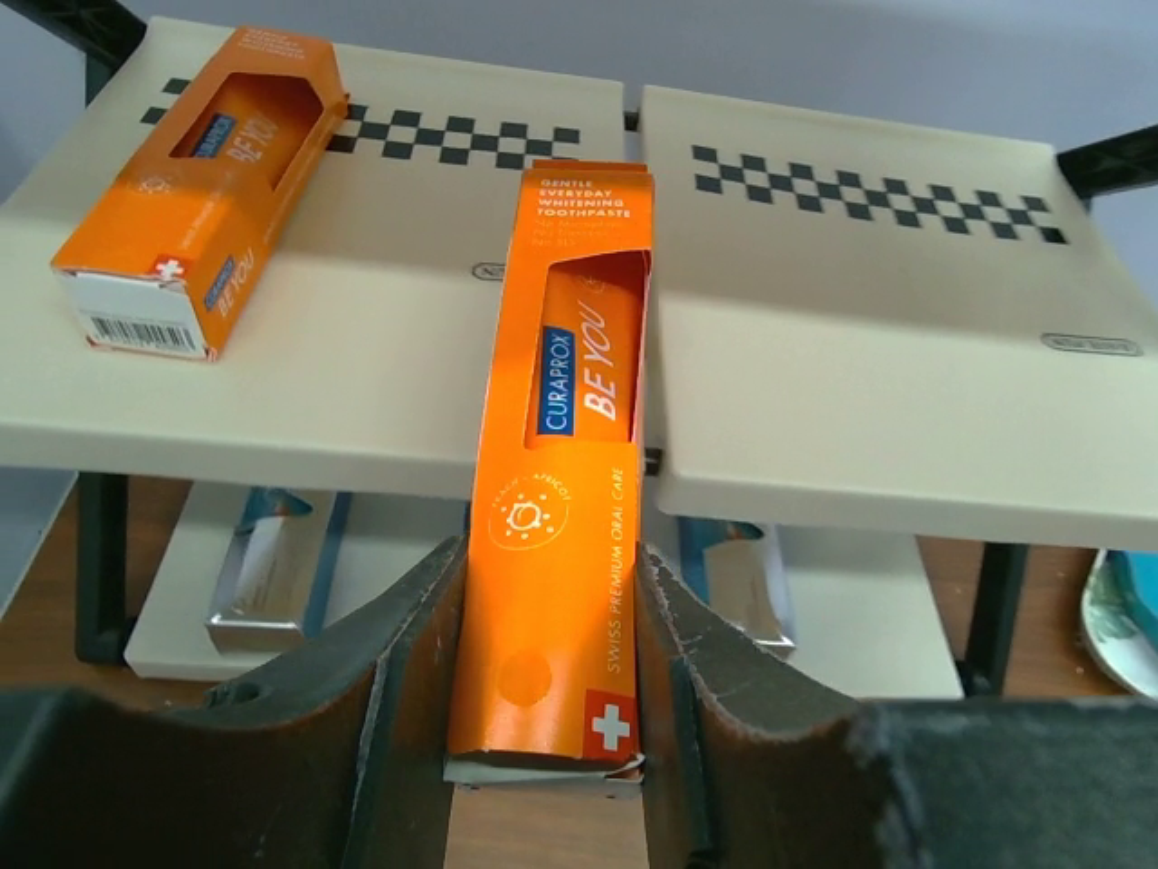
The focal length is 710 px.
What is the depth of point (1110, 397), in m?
0.270
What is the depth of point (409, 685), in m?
0.088
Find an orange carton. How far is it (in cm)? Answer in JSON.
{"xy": [158, 270], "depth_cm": 19.4}
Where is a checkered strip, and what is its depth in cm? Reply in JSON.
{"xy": [1015, 218], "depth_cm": 34.1}
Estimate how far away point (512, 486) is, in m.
0.139
